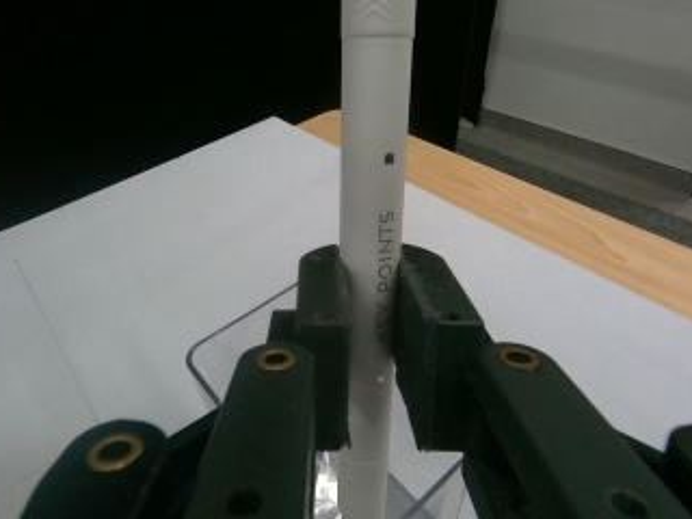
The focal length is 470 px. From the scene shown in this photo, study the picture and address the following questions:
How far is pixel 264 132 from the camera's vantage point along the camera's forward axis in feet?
1.675

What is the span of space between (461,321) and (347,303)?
0.77 inches

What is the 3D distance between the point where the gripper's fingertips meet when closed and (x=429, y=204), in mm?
297

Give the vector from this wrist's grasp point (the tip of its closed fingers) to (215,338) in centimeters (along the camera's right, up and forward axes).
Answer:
(-5.1, -2.2, 5.5)

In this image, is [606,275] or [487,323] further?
[606,275]

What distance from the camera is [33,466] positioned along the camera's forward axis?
238 mm

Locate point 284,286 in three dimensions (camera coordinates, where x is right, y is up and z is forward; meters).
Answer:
(-0.044, -0.019, 0.332)

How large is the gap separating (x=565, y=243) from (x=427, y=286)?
33.7 centimetres

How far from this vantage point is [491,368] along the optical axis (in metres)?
0.069

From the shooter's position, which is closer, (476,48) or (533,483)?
(533,483)

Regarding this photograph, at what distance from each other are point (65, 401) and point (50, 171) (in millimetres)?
366

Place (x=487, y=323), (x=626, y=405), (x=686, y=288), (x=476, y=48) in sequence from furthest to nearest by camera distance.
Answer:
1. (x=476, y=48)
2. (x=686, y=288)
3. (x=487, y=323)
4. (x=626, y=405)

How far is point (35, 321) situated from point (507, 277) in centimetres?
32.8

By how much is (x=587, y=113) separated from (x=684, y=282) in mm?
1479

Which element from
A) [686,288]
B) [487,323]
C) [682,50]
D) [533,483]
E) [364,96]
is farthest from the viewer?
[682,50]

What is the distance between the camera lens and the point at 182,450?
62 millimetres

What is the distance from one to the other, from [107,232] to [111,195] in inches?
2.37

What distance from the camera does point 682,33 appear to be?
4.323 feet

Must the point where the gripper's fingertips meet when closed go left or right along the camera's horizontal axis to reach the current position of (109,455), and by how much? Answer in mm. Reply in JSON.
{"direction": "left", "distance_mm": 32}

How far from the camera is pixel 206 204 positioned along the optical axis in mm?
413

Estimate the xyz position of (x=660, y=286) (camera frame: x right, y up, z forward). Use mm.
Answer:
(223, -19, 342)

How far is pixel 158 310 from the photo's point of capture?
1.048 ft

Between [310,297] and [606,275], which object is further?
[606,275]

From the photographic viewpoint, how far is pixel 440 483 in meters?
0.144

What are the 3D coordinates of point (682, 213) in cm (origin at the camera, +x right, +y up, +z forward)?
(100.3, 13.9, 143.9)

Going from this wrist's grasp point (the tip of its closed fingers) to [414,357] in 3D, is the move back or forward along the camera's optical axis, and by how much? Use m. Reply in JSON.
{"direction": "back", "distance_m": 0.028}

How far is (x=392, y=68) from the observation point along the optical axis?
3.24 inches
